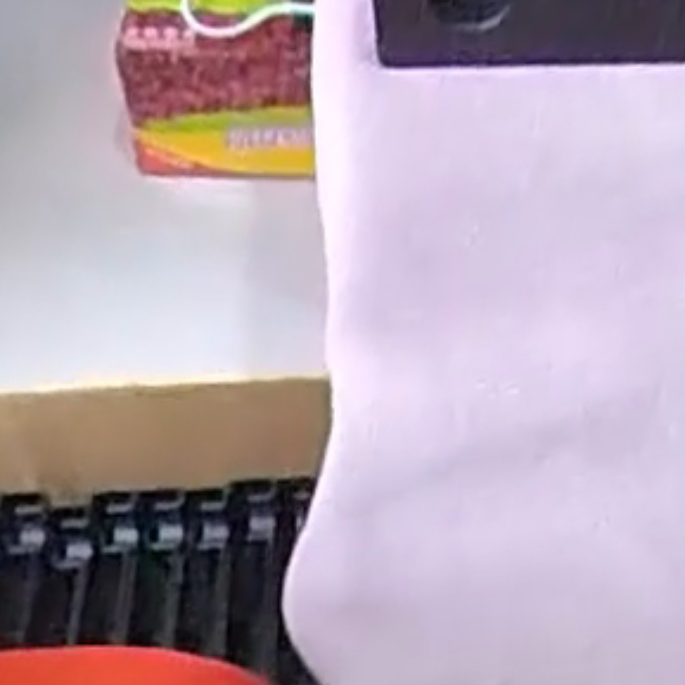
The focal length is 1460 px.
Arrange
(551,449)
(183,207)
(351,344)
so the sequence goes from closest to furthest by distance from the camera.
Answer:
(551,449) < (351,344) < (183,207)

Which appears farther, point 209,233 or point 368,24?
point 209,233

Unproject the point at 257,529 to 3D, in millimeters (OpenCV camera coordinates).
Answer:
(-45, 100, 787)

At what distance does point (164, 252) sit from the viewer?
4.041ft

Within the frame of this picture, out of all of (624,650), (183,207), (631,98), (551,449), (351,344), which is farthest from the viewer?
(183,207)

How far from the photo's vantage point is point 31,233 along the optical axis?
137.1cm

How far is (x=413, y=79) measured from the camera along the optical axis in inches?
15.16

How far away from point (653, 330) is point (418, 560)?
77 millimetres

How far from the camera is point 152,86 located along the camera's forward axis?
1.108 metres

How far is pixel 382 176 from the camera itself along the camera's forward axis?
0.368m

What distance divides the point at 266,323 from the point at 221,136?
201mm

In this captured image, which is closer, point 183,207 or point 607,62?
point 607,62

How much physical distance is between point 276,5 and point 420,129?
0.717m

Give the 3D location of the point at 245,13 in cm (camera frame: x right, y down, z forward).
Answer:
(-6.8, -23.4, 107.1)

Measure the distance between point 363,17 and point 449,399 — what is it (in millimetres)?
119

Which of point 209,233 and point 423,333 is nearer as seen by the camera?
point 423,333

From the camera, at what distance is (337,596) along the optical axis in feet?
0.939

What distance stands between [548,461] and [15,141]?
110.4cm

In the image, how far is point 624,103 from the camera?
1.229ft

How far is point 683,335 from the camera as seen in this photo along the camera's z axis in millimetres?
316

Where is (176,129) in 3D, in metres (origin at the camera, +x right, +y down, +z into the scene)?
(-0.124, -0.160, 1.134)

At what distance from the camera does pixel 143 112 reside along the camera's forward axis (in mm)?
1139

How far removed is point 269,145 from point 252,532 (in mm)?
415
